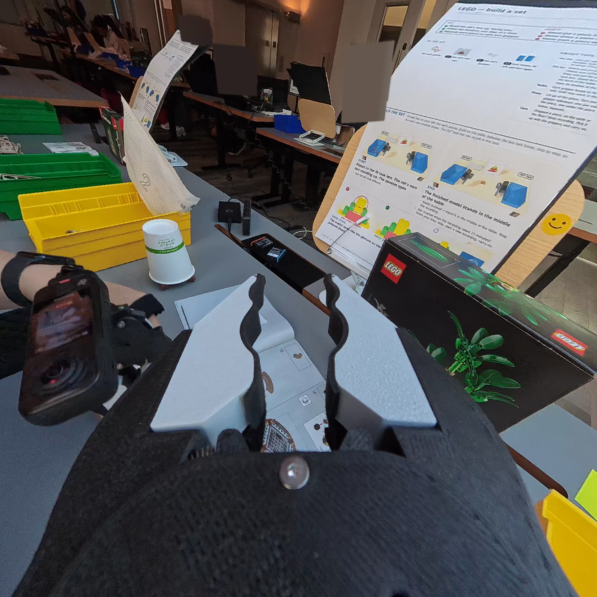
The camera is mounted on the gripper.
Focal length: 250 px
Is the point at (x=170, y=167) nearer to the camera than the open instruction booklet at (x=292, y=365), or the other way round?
The open instruction booklet at (x=292, y=365) is closer to the camera.
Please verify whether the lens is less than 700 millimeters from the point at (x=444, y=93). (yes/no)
yes
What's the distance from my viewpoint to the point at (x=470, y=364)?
232 millimeters or so.
